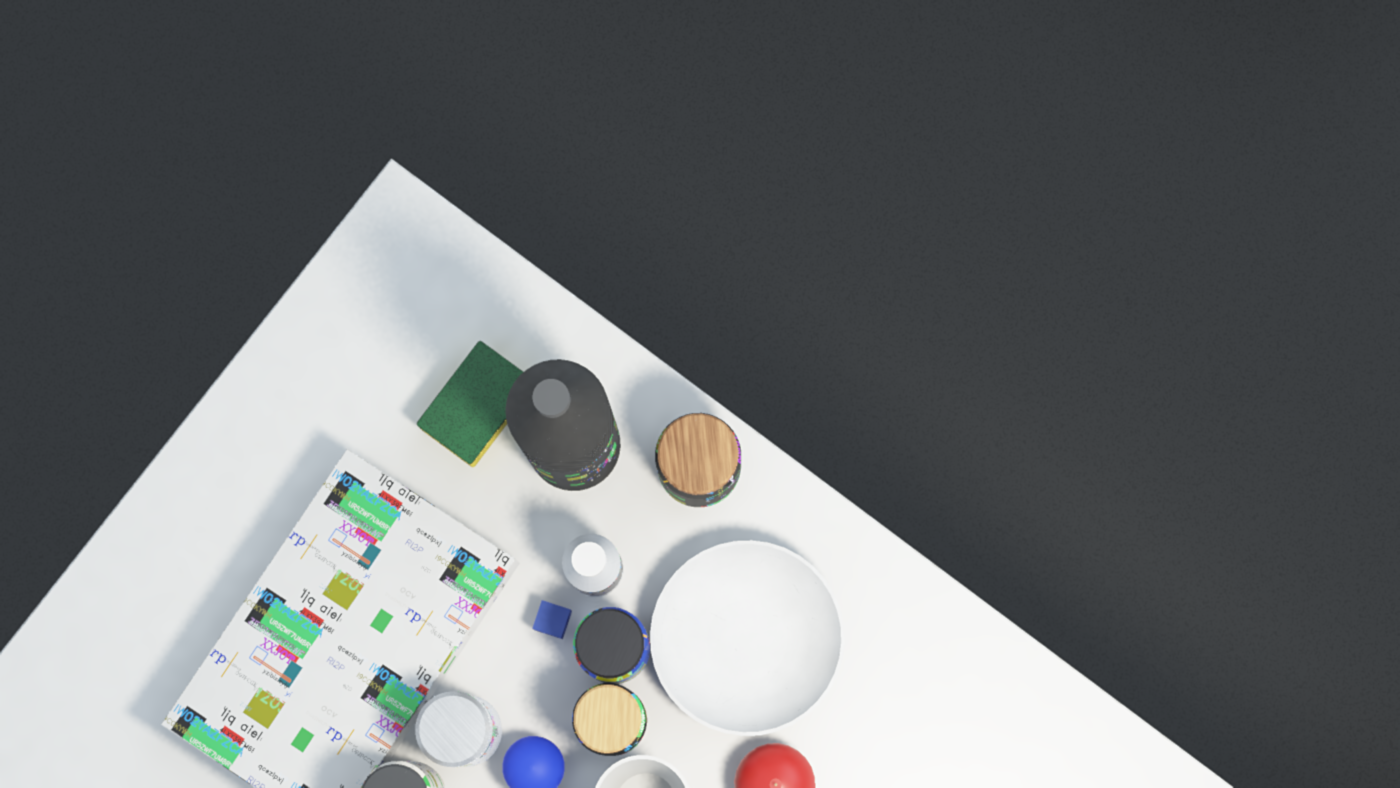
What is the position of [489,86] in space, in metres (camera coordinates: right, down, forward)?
(-0.268, -0.391, 3.182)

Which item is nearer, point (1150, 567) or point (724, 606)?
point (724, 606)

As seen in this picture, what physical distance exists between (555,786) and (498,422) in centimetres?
33.8

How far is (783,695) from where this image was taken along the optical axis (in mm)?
2298

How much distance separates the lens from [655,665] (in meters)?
2.271

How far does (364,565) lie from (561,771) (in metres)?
0.259

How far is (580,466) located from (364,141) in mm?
1120

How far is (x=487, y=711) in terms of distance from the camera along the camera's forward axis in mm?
2208

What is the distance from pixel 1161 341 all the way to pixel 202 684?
137.9 centimetres

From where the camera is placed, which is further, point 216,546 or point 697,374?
point 697,374

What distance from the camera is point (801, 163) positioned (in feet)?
10.379

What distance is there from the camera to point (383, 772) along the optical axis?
2175 mm

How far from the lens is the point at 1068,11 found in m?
3.188

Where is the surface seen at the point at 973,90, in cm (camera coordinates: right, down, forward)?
(34.7, -38.5, 317.5)

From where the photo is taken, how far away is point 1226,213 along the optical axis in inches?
123.94

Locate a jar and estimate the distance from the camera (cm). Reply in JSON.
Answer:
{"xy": [611, 645], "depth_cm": 222.2}

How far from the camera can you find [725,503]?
2338 mm
